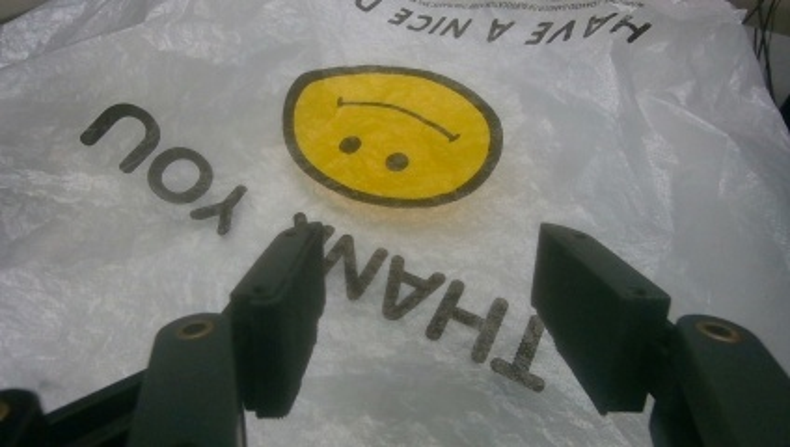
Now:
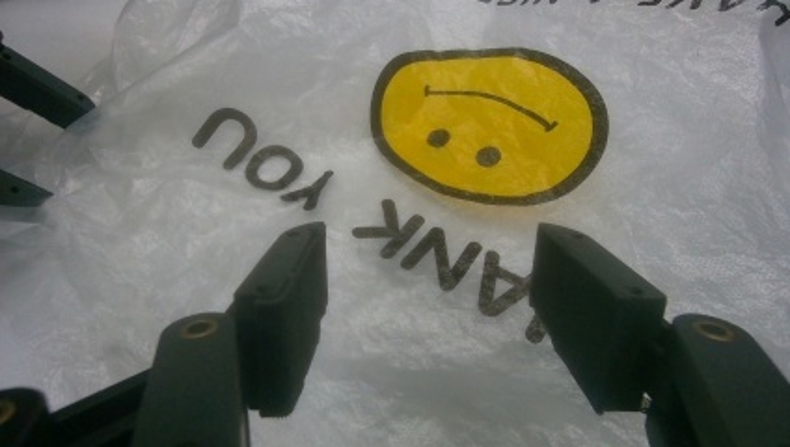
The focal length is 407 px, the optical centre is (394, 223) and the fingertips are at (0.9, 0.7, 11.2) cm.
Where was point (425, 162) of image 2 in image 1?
[337, 169]
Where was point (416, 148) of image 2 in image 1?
[328, 154]
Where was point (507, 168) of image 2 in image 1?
[414, 172]
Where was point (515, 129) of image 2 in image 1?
[421, 138]
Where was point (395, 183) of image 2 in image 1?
[307, 192]
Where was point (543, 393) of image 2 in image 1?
[444, 388]
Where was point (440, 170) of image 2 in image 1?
[352, 176]
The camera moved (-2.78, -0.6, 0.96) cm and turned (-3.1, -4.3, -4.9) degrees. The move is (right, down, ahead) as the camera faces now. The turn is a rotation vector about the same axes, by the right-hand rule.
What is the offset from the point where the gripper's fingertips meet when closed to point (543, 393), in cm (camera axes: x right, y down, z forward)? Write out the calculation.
Same point in image 1: (444, 388)
Lens distortion: small
With the camera's turn undone = (444, 388) rotated by (3.1, 4.3, 4.9) degrees = (461, 369)
Disparity in x = 461 - 543 = -82 px
Pixels from centre = 461 - 394 = 67 px
Depth = (focal length * move right - pixels from centre * move ahead) / disparity = (407 * (-2.78) - 67 * 0.96) / (-82) = (-1131.46 - 64.32) / (-82) = -1195.78 / (-82) = 14.6 cm
Right of the camera = (x - centre x) * depth / focal length = (543 - 394) * 14.6 / 407 = 5.3 cm
Down from the camera = (y - centre y) * depth / focal length = (393 - 223) * 14.6 / 407 = 6.1 cm
Offset = (right, down, depth) - fingertips = (5.3, 6.1, 14.6) - (0.9, 0.7, 11.2) = (4.4, 5.4, 3.4) cm
Would the fingertips close on that exact spot? no
